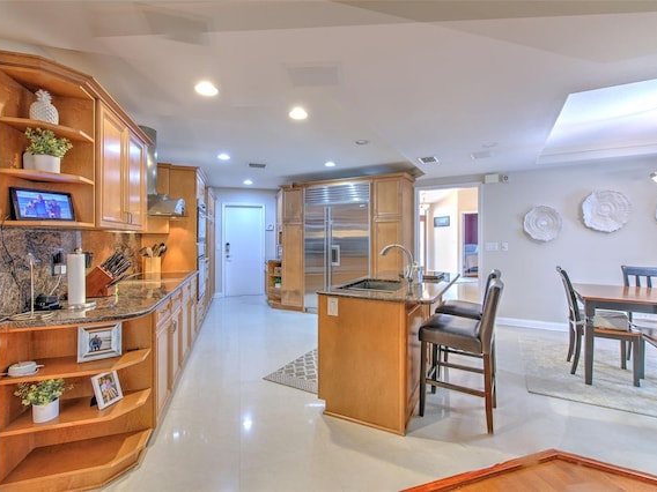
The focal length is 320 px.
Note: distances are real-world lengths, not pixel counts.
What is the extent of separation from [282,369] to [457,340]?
1837 mm

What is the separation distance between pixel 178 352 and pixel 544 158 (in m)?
4.96

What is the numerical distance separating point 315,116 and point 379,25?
4.59 feet

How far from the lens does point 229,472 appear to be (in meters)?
1.81

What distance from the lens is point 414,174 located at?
5318 mm

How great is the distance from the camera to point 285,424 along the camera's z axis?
2.27 metres

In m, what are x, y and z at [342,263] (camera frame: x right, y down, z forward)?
(0.26, 0.31, 5.45)

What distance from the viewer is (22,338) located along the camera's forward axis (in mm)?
1813

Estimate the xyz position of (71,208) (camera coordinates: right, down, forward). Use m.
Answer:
(-1.55, -0.23, 1.99)

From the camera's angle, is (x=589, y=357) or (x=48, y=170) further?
(x=589, y=357)

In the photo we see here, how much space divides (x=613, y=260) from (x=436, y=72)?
405 centimetres

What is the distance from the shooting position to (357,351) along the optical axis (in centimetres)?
226

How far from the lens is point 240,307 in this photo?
6.22 m

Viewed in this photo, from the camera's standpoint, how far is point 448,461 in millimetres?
1837

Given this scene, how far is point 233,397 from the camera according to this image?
2682 millimetres

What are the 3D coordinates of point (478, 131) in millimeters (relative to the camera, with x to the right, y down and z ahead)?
(1424, -1087, 2950)

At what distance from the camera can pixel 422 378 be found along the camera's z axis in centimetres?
231

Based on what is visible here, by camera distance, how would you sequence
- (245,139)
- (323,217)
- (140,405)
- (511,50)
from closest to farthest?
(511,50), (140,405), (245,139), (323,217)

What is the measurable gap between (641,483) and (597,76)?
2.16m

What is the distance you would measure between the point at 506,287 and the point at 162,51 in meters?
5.11

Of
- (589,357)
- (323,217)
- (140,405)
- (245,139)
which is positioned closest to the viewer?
(140,405)

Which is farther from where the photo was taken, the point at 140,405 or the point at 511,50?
the point at 140,405

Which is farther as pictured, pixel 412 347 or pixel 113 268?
pixel 113 268
